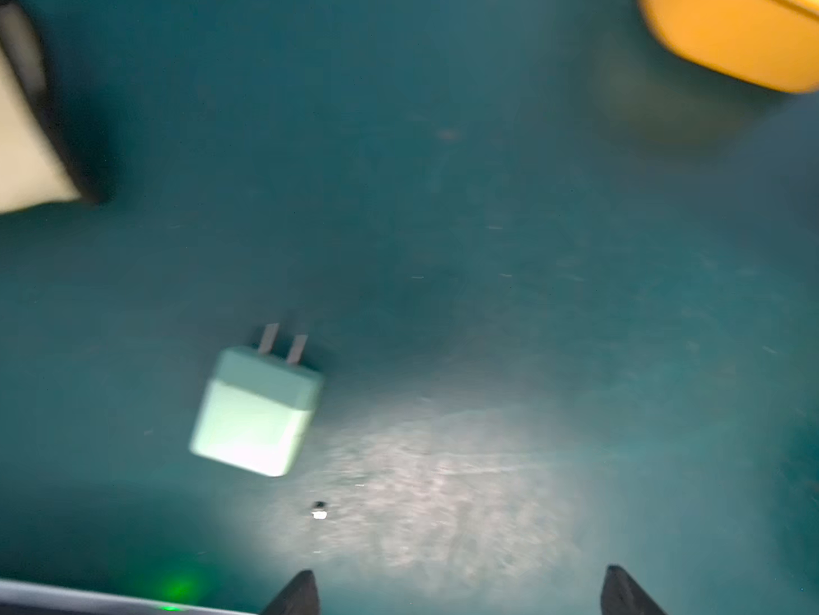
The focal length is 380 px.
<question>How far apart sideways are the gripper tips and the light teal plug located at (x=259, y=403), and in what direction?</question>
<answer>0.090 meters to the left</answer>
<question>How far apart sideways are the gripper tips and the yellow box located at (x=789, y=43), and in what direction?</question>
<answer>0.153 meters to the right</answer>
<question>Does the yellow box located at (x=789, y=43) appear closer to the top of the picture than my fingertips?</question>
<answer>Yes</answer>
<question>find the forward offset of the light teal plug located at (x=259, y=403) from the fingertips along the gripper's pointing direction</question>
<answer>About 0.077 meters</answer>
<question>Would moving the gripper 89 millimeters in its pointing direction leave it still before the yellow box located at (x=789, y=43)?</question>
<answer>Yes</answer>
